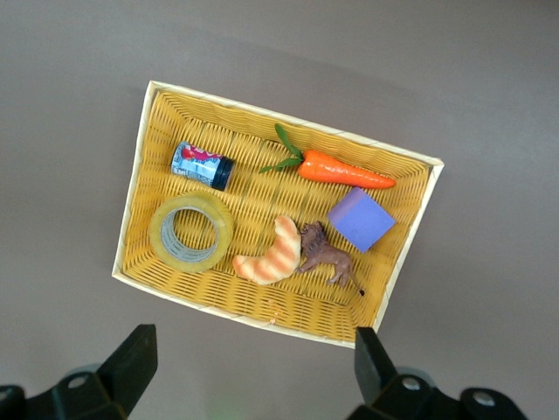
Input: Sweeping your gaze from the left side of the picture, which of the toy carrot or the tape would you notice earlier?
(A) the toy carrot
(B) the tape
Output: (B)
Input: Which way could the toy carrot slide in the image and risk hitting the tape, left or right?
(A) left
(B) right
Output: (A)
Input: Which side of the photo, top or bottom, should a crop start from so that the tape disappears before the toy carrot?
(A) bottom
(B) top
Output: (A)
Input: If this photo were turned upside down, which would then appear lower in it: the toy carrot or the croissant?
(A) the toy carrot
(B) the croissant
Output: (A)
